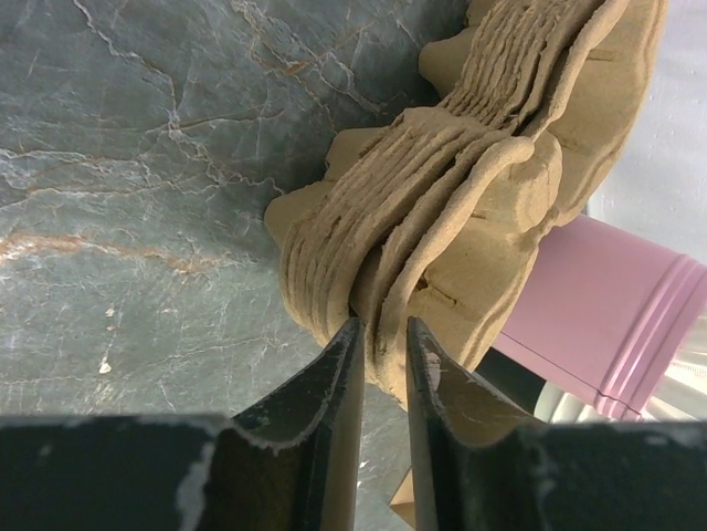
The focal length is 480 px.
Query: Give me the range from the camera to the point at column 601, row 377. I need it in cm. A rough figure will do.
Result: Its depth is about 24 cm.
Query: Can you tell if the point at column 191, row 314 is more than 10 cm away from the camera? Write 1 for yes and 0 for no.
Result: 1
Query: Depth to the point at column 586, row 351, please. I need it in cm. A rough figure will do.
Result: Close to 24 cm.
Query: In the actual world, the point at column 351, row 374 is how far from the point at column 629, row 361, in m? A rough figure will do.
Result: Approximately 0.19 m.
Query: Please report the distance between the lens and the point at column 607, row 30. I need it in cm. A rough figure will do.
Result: The camera is 17 cm from the point at column 607, row 30.
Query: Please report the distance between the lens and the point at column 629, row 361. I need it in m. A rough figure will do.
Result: I'd say 0.23 m.
